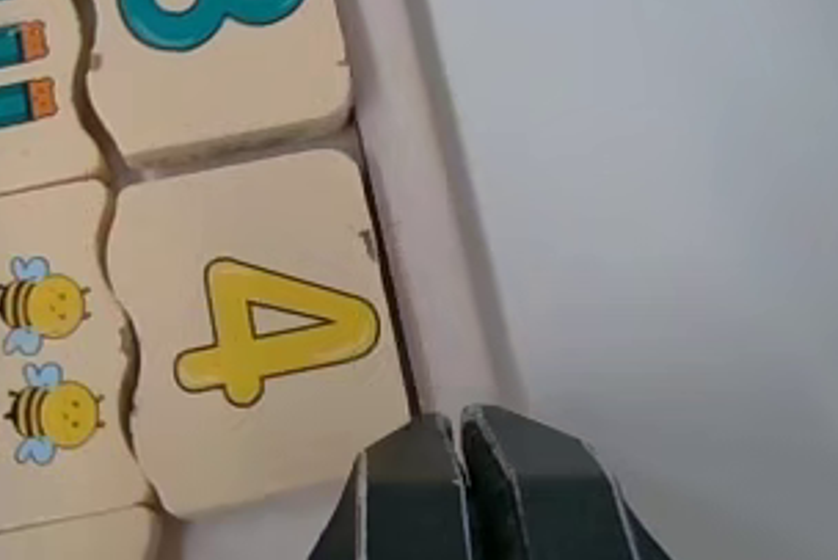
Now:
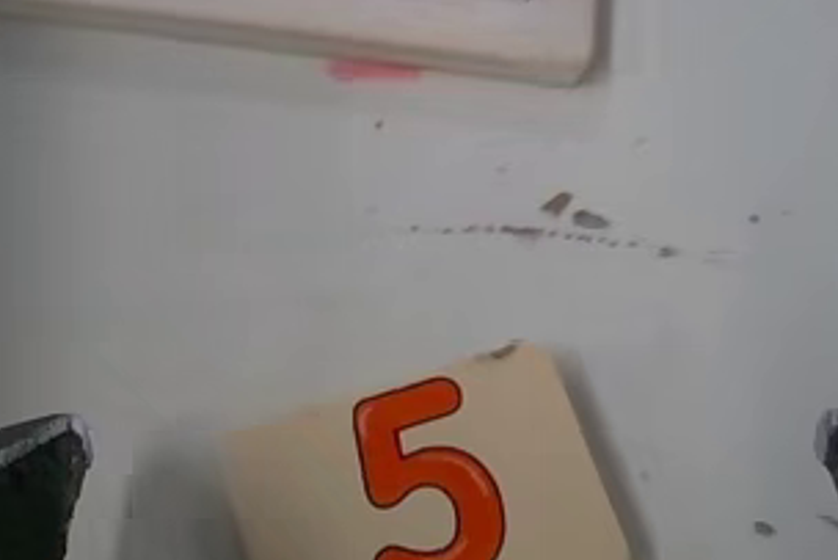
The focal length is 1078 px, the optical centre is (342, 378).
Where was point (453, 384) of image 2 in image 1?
out of view
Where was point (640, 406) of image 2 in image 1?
out of view
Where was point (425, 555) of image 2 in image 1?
out of view
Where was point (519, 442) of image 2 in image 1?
out of view
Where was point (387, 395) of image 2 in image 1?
out of view
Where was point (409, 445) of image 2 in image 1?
out of view
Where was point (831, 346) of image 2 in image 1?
out of view
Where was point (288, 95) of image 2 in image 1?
out of view
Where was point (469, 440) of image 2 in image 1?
out of view
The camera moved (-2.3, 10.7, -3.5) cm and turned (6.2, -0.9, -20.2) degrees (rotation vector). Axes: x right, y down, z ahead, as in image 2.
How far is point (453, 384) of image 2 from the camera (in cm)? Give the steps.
Match in image 1: out of view, so can't triangulate
Depth by eye: about 11.3 cm
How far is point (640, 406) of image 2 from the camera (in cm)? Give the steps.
Match in image 1: out of view, so can't triangulate
Depth by eye: about 11.4 cm
